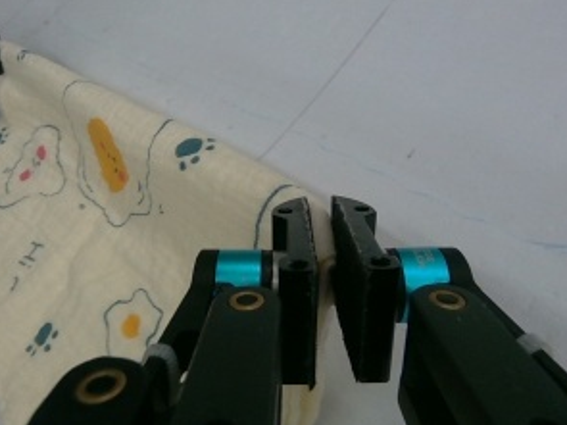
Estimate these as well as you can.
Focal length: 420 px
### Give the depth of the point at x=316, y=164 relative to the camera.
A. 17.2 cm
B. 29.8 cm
A

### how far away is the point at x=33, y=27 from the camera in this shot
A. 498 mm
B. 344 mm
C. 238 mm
B

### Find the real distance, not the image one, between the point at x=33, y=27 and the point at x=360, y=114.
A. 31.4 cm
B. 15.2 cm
A

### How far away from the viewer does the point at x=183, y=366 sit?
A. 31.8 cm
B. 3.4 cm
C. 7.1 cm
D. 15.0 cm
C

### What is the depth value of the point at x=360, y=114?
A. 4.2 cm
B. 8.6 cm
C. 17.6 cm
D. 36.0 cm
C

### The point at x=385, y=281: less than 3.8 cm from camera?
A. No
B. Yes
A

